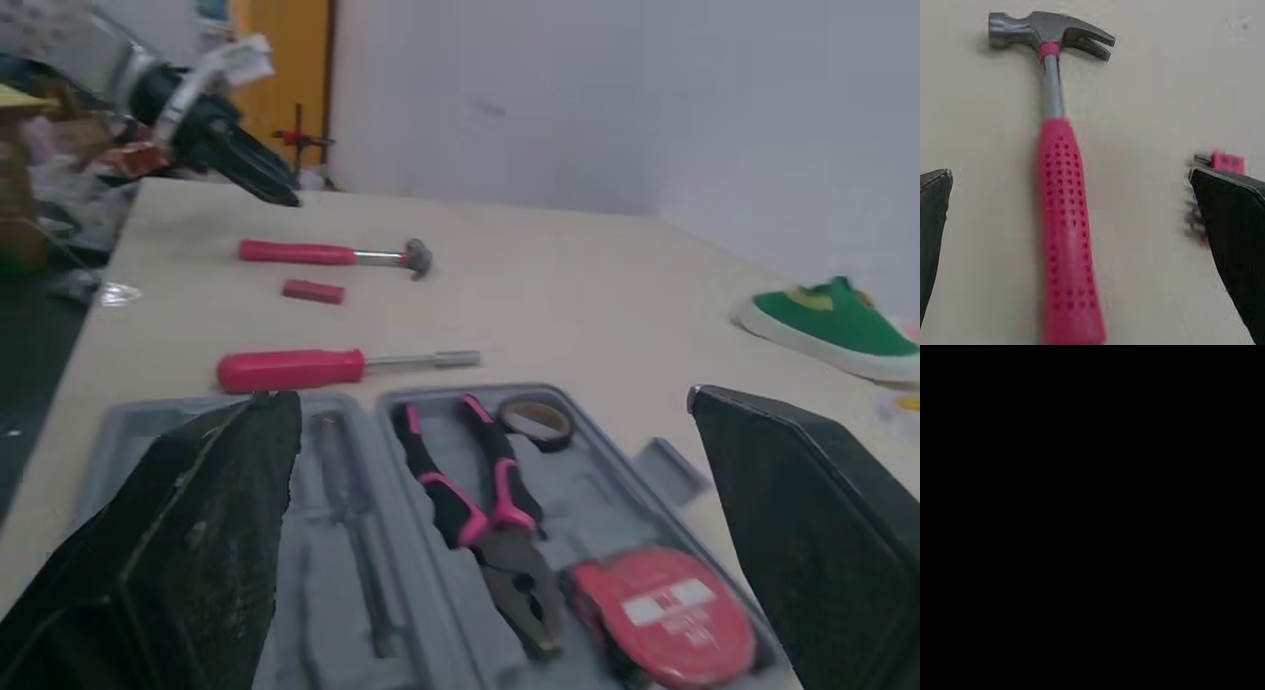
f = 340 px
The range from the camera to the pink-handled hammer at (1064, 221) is 14.1 cm.
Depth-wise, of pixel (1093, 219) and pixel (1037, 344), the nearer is pixel (1037, 344).
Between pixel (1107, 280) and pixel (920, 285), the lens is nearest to pixel (920, 285).
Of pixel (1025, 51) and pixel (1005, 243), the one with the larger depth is pixel (1025, 51).
